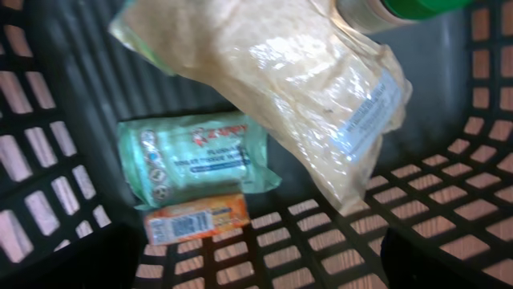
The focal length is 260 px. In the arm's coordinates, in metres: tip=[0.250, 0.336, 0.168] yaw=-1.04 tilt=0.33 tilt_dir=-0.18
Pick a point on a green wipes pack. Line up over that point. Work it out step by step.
Green wipes pack: pixel (195, 156)
Where the gripper would land: (223, 154)
Gap right in the picture ≈ -0.022 m
Gap up in the picture ≈ -0.001 m
Picture right, in the arm's axes = (cos(yaw), sin(yaw)) = (cos(-1.04), sin(-1.04)) = (0.506, -0.862)
Picture up, in the arm's axes = (-sin(yaw), cos(yaw)) = (0.862, 0.506)
Move = gap right × picture right + gap up × picture up = -0.022 × (0.506, -0.862) + (-0.001) × (0.862, 0.506) = (-0.012, 0.018) m
Goal = tip + move = (0.250, 0.336) + (-0.012, 0.018) = (0.238, 0.354) m
Distance to move = √((-0.012)² + 0.018²) = 0.022 m
Lined up already (within 0.02 m)? 0.022 ≥ 0.02, so no
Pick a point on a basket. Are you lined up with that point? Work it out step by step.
Basket: pixel (78, 84)
Where the gripper would land: (223, 154)
Gap right in the picture ≈ -0.110 m
Gap up in the picture ≈ 0.055 m
Picture right, in the arm's axes = (cos(yaw), sin(yaw)) = (cos(-1.04), sin(-1.04)) = (0.506, -0.862)
Picture up, in the arm's axes = (-sin(yaw), cos(yaw)) = (0.862, 0.506)
Move = gap right × picture right + gap up × picture up = -0.110 × (0.506, -0.862) + 0.055 × (0.862, 0.506) = (-0.008, 0.123) m
Goal = tip + move = (0.250, 0.336) + (-0.008, 0.123) = (0.242, 0.459) m
Distance to move = √((-0.008)² + 0.123²) = 0.123 m
Lined up (within 0.02 m)? 0.123 ≥ 0.02, so no
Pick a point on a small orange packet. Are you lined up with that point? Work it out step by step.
Small orange packet: pixel (198, 219)
Where the gripper would land: (223, 154)
Gap right in the picture ≈ -0.022 m
Gap up in the picture ≈ -0.042 m
Picture right, in the arm's axes = (cos(yaw), sin(yaw)) = (cos(-1.04), sin(-1.04)) = (0.506, -0.862)
Picture up, in the arm's axes = (-sin(yaw), cos(yaw)) = (0.862, 0.506)
Move = gap right × picture right + gap up × picture up = -0.022 × (0.506, -0.862) + (-0.042) × (0.862, 0.506) = (-0.047, -0.002) m
Goal = tip + move = (0.250, 0.336) + (-0.047, -0.002) = (0.203, 0.334) m
Distance to move = √((-0.047)² + (-0.002)²) = 0.047 m
Lined up (within 0.02 m)? 0.047 ≥ 0.02, so no
